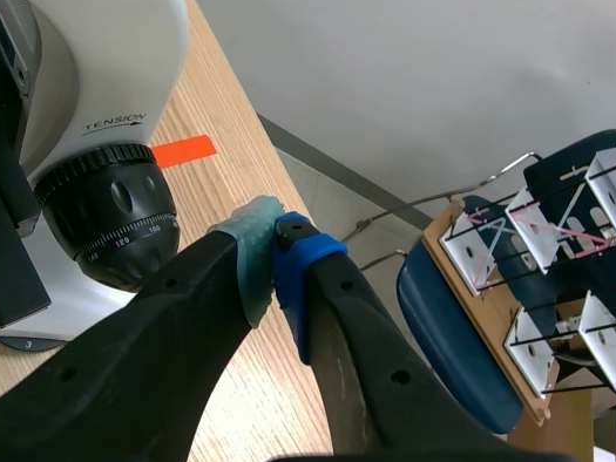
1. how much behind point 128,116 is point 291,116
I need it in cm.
114.1cm.
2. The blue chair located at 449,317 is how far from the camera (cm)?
97.8cm.
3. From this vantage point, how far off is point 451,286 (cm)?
100.6cm.
